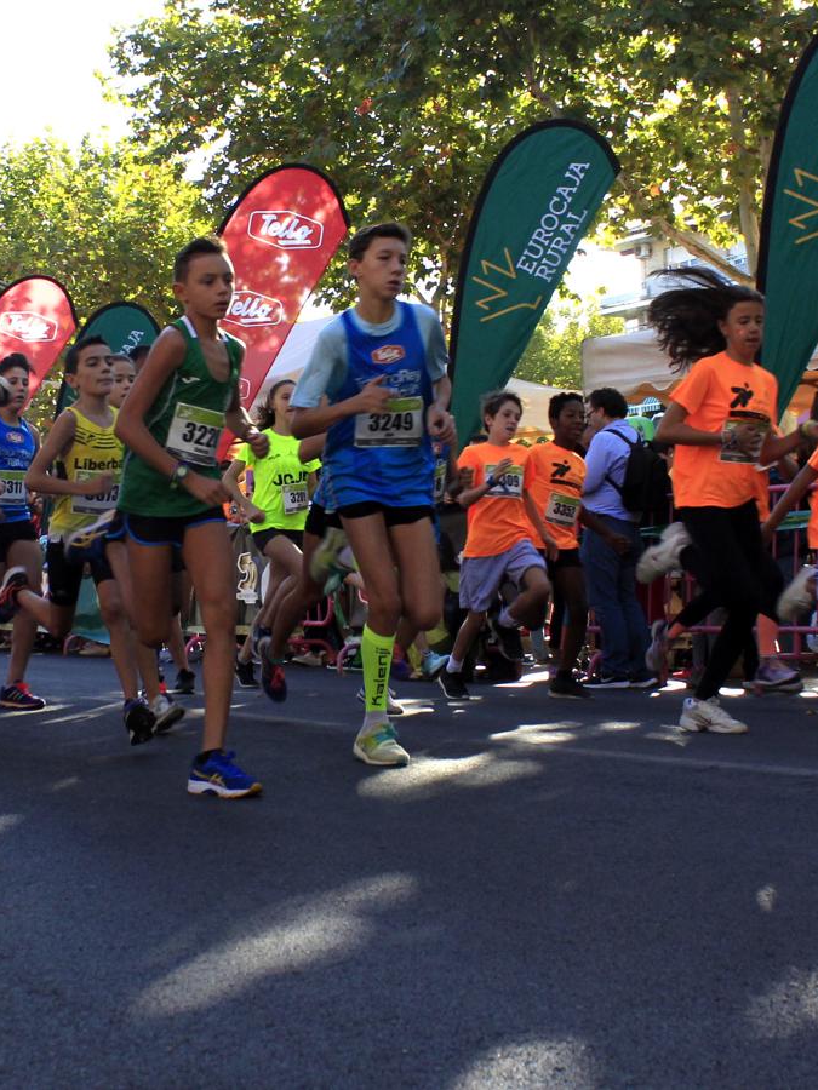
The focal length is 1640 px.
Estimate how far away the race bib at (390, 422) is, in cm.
621.5
